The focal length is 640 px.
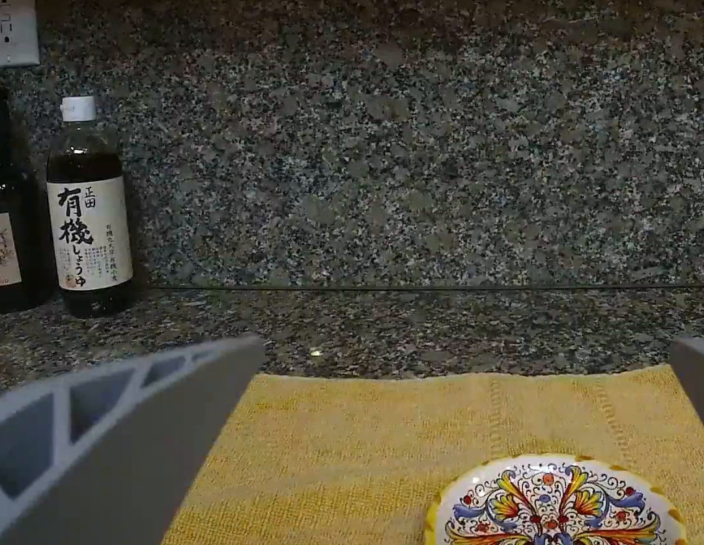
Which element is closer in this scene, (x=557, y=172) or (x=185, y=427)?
(x=185, y=427)

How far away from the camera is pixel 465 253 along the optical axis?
2.068 feet

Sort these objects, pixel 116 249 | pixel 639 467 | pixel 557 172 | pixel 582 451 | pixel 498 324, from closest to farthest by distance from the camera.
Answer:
pixel 639 467, pixel 582 451, pixel 498 324, pixel 557 172, pixel 116 249

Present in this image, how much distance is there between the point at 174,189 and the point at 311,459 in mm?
388

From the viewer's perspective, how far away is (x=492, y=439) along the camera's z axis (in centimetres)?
37.5

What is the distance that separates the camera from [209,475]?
14.37 inches

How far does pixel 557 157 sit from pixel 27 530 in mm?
578

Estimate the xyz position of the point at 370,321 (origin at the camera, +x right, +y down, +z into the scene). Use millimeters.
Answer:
(15, 46, 583)

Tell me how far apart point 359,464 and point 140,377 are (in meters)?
0.28

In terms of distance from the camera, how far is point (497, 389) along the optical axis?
431 mm

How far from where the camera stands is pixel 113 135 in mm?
667

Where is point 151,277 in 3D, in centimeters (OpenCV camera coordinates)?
(-21.5, 0.8, 70.5)

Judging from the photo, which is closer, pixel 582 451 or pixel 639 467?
pixel 639 467

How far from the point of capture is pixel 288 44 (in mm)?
603

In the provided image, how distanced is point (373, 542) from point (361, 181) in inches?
15.38

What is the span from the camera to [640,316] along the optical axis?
0.54m

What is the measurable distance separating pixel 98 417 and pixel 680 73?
0.60m

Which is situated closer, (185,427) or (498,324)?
(185,427)

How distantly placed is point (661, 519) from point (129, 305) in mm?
534

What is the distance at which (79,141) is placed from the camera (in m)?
0.61

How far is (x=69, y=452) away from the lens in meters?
0.08

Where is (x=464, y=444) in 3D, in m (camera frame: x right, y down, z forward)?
(0.063, 0.101, 0.373)

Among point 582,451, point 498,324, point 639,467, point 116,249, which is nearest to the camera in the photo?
point 639,467
